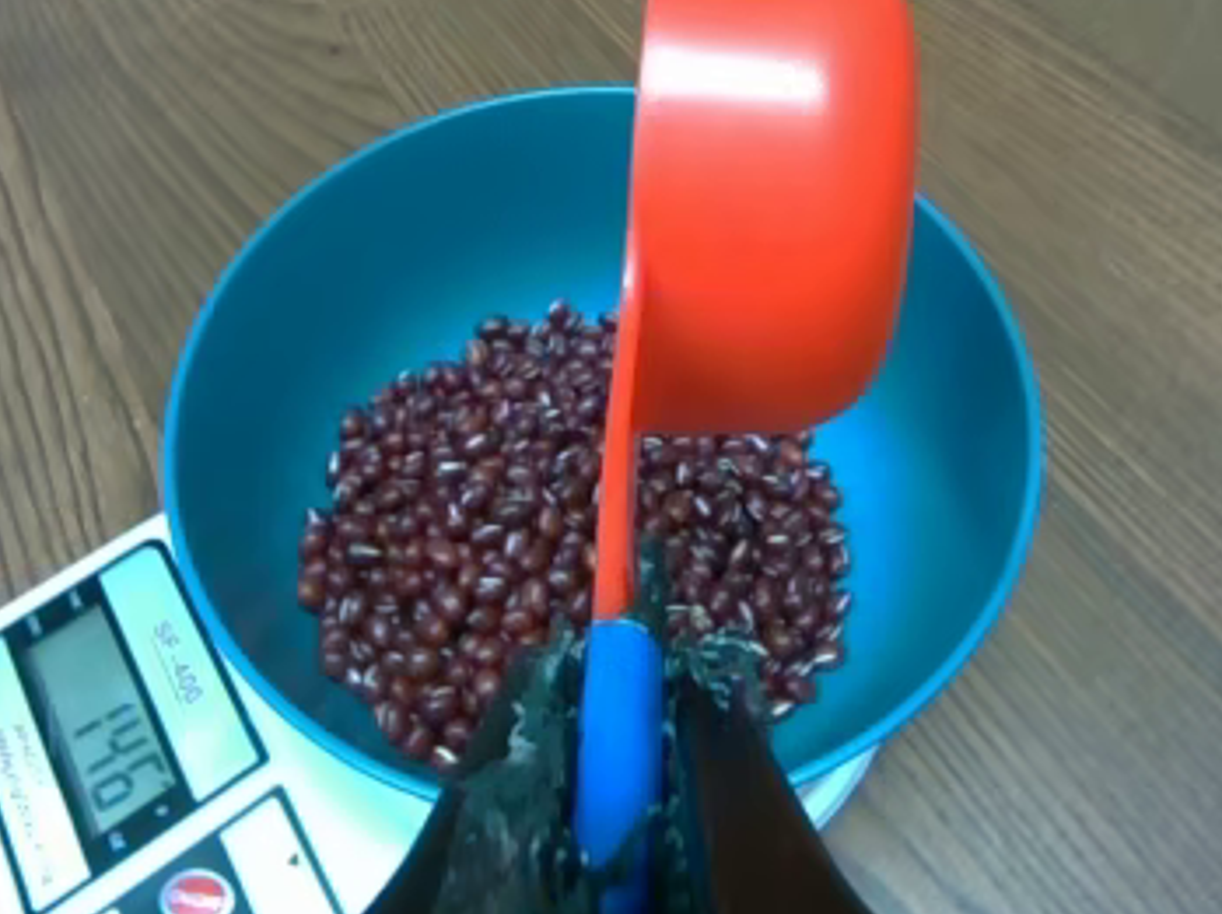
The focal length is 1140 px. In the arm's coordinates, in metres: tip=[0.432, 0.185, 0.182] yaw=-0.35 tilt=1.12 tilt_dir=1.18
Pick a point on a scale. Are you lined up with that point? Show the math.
Scale: at (152, 807)
Where the gripper would land if lowered vertically: below the image
Error right in the image ~ -0.098 m
Error up in the image ~ 0.038 m
Image right, in the arm's axes = (cos(yaw), sin(yaw)) = (cos(-0.35), sin(-0.35)) = (0.939, -0.343)
Image up, in the arm's axes = (-sin(yaw), cos(yaw)) = (0.343, 0.939)
Move = error right * image right + error up * image up = -0.098 * (0.939, -0.343) + 0.038 * (0.343, 0.939) = (-0.079, 0.069) m
Target = tip + move = (0.432, 0.185) + (-0.079, 0.069) = (0.353, 0.254) m
Length of the move = sqrt((-0.079)**2 + 0.069**2) = 0.105 m
Lined up (within 0.02 m)? 0.105 >= 0.02, so no
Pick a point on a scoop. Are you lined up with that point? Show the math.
Scoop: at (775, 134)
Where the gripper would land if lowered vertically: below the image
Error right in the image ~ 0.010 m
Error up in the image ~ 0.047 m
Image right, in the arm's axes = (cos(yaw), sin(yaw)) = (cos(-0.35), sin(-0.35)) = (0.939, -0.343)
Image up, in the arm's axes = (-sin(yaw), cos(yaw)) = (0.343, 0.939)
Move = error right * image right + error up * image up = 0.010 * (0.939, -0.343) + 0.047 * (0.343, 0.939) = (0.026, 0.041) m
Target = tip + move = (0.432, 0.185) + (0.026, 0.041) = (0.458, 0.226) m
Length of the move = sqrt(0.026**2 + 0.041**2) = 0.049 m
Lined up (within 0.02 m)? 0.049 >= 0.02, so no
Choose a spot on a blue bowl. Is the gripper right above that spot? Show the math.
Blue bowl: at (456, 229)
Where the gripper would land if lowered vertically: below the image
Error right in the image ~ -0.042 m
Error up in the image ~ 0.160 m
Image right, in the arm's axes = (cos(yaw), sin(yaw)) = (cos(-0.35), sin(-0.35)) = (0.939, -0.343)
Image up, in the arm's axes = (-sin(yaw), cos(yaw)) = (0.343, 0.939)
Move = error right * image right + error up * image up = -0.042 * (0.939, -0.343) + 0.160 * (0.343, 0.939) = (0.015, 0.165) m
Target = tip + move = (0.432, 0.185) + (0.015, 0.165) = (0.447, 0.350) m
Length of the move = sqrt(0.015**2 + 0.165**2) = 0.166 m
Lined up (within 0.02 m)? 0.166 >= 0.02, so no
